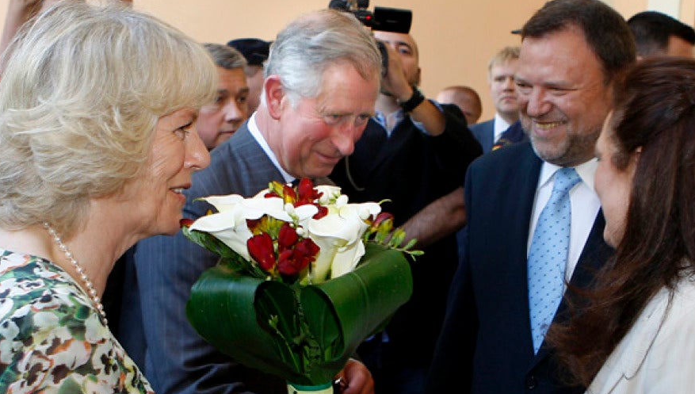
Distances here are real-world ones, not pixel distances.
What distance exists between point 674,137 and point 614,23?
1.01 metres

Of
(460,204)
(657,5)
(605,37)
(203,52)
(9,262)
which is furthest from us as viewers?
(657,5)

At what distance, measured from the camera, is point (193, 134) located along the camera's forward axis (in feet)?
5.36

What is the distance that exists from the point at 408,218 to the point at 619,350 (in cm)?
167

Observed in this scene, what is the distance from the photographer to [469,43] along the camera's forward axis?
25.3 ft

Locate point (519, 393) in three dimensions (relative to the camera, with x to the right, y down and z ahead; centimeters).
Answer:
(45, 51, 220)

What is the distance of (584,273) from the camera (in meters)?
2.12

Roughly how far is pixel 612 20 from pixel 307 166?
1.00 metres

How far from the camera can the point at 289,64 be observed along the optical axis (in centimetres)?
217

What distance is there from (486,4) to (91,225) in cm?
664

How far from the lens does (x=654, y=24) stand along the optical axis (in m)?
3.78

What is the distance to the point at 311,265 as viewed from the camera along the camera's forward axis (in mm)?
1510

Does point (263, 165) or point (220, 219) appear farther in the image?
point (263, 165)

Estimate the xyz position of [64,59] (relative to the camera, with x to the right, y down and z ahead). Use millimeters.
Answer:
(-462, -224, 1406)

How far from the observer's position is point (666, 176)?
153 centimetres

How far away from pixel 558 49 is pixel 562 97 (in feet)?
0.45

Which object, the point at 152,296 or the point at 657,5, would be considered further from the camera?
the point at 657,5

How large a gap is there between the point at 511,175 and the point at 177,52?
4.01 feet

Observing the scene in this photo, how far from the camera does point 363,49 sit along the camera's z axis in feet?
7.15

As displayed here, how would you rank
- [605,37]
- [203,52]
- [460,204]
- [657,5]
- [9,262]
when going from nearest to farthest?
1. [9,262]
2. [203,52]
3. [605,37]
4. [460,204]
5. [657,5]

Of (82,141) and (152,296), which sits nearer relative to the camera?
(82,141)

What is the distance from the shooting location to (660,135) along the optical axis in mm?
1564

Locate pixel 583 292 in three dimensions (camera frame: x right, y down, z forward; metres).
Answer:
(0.48, 0.19, 1.72)
